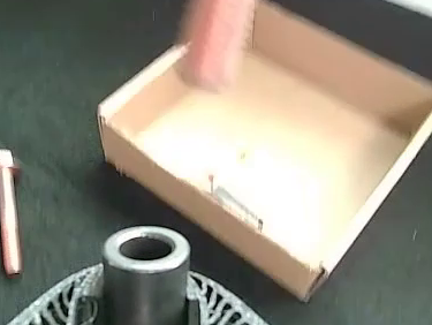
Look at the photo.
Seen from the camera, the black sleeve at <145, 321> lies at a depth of 11cm.
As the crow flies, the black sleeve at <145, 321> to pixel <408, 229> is 25cm.
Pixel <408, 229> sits 33cm from the camera.
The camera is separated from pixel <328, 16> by 44cm.
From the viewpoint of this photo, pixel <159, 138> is 35cm away.
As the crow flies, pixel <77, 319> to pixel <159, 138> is 25cm.
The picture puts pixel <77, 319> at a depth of 11cm.
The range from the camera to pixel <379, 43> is 43cm.
